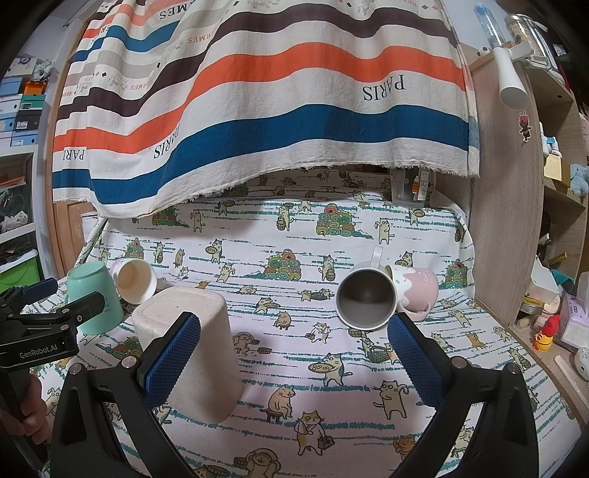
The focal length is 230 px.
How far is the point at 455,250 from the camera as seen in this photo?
1.336ft

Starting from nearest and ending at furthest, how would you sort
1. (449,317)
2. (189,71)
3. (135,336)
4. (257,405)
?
1. (257,405)
2. (135,336)
3. (449,317)
4. (189,71)

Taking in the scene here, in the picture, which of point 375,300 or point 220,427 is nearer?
point 220,427

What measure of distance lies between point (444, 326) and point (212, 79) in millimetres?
557

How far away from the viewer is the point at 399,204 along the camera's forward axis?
1.377 ft

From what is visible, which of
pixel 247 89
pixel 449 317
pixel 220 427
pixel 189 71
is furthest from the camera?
pixel 189 71

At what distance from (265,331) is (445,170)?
0.403m

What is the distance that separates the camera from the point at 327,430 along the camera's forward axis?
0.140 meters

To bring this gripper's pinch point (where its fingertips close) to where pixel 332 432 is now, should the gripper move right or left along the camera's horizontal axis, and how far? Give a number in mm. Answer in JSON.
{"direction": "right", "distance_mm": 30}

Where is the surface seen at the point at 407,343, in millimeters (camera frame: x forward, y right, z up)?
(84, 50, -42)

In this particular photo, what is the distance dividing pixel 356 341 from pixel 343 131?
1.144 feet

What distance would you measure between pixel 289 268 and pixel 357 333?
0.211m

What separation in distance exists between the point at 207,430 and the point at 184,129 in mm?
435

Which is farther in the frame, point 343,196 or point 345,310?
point 343,196

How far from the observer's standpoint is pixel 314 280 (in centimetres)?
43.3

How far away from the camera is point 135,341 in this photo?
22.7cm

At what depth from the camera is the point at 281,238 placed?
45.0cm

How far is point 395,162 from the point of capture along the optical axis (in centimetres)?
36.0

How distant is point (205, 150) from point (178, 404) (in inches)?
13.84

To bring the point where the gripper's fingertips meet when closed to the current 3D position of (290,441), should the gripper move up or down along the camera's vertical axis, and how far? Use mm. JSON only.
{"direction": "down", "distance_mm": 117}

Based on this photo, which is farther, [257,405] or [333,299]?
[333,299]

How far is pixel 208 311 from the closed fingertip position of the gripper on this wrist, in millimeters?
62

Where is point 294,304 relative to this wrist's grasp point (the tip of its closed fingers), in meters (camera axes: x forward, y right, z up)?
(0.223, -0.001, -0.053)

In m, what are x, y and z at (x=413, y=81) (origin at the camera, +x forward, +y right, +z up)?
(0.283, 0.216, 0.301)

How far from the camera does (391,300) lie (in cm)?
27.2

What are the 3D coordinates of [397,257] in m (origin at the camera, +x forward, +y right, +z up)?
(0.408, 0.200, -0.019)

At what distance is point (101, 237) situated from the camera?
448mm
